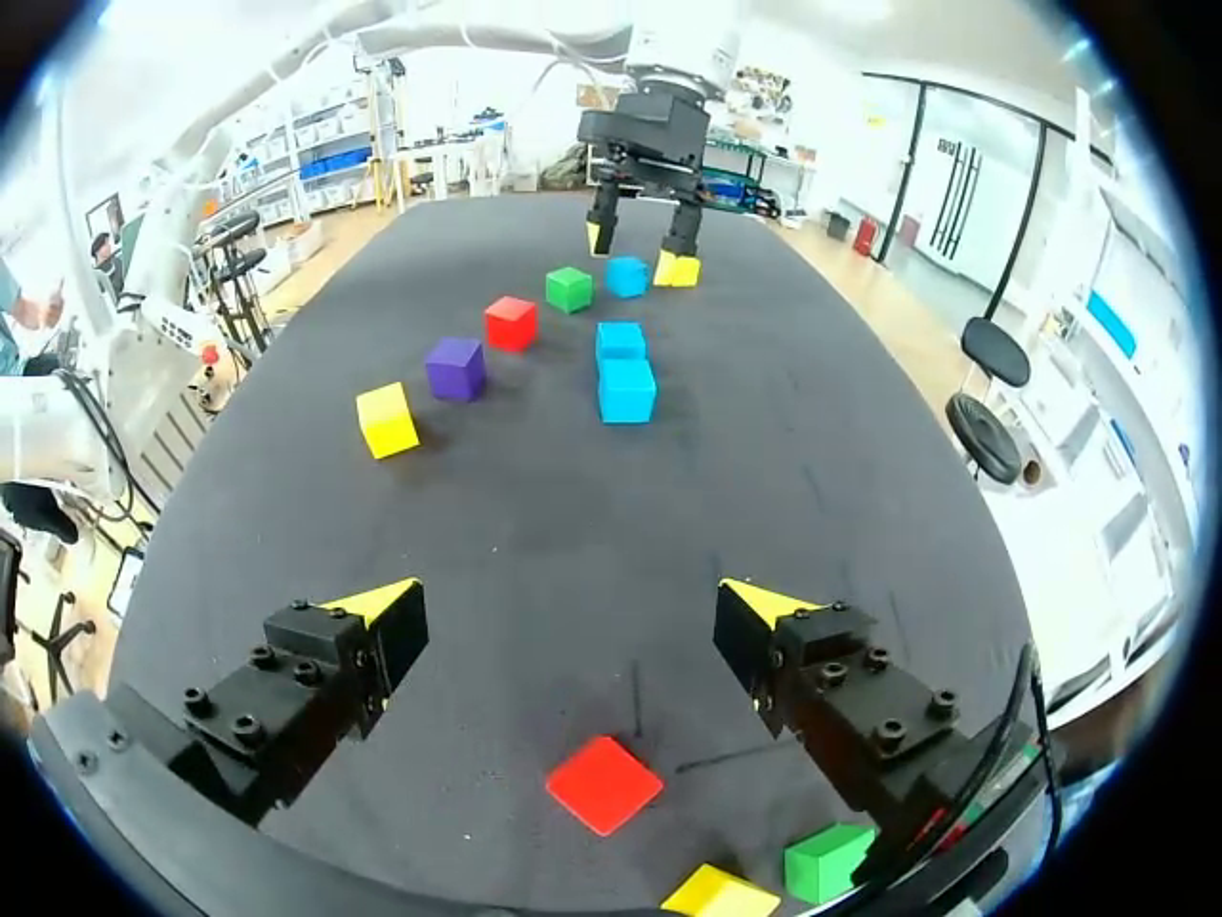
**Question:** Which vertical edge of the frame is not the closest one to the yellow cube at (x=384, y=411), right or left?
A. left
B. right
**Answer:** B

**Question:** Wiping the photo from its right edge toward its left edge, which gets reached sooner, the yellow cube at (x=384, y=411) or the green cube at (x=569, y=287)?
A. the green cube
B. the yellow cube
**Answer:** A

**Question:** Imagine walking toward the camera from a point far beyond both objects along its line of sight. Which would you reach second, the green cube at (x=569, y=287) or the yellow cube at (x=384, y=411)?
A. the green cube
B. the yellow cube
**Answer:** B

